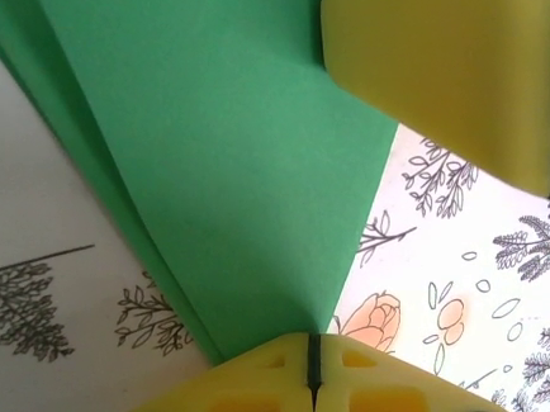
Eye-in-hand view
Of the spot at pixel (435,296) and the spot at pixel (507,383), the lower depth value goes to the spot at pixel (435,296).
Relative to the camera, the spot at pixel (165,77) sits at a depth of 66 mm.
From the spot at pixel (507,383) to the spot at pixel (17,155) it is 140 mm.
Weighing the spot at pixel (114,75) against the spot at pixel (361,133) for camera distance, the nearer is the spot at pixel (114,75).
From where the picture was taken, the spot at pixel (300,379) is about 74 mm away.
The estimated depth of the spot at pixel (17,155) from the camera is 62 mm.
